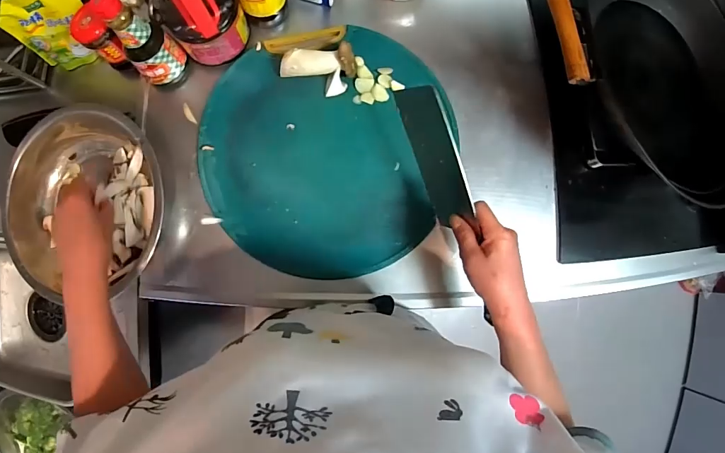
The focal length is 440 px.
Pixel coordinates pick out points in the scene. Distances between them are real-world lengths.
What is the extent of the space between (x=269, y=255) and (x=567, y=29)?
0.461 meters

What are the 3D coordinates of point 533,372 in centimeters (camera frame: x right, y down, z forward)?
(19.2, 16.2, 43.4)

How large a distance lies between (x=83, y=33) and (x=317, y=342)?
487mm

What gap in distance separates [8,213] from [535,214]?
782 millimetres

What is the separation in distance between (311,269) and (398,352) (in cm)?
26.7

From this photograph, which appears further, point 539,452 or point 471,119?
point 471,119

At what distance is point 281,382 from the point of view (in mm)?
293

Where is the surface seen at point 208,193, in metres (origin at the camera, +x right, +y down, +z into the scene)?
(-0.212, -0.044, 0.571)

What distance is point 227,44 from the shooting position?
527mm

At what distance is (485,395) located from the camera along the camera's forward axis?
0.298 metres

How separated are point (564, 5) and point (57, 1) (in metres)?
0.639

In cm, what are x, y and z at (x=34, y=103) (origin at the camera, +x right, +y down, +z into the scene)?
(-57.8, -20.9, 58.8)

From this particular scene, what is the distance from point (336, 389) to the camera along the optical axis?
0.953 ft

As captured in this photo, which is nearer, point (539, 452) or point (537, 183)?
point (539, 452)

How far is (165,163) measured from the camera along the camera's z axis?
1.923 feet

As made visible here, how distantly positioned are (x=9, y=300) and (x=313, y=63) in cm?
76.5

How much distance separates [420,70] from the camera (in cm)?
59.1

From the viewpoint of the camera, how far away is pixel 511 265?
45.5cm

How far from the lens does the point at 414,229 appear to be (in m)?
0.582

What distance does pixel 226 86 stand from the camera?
0.575m
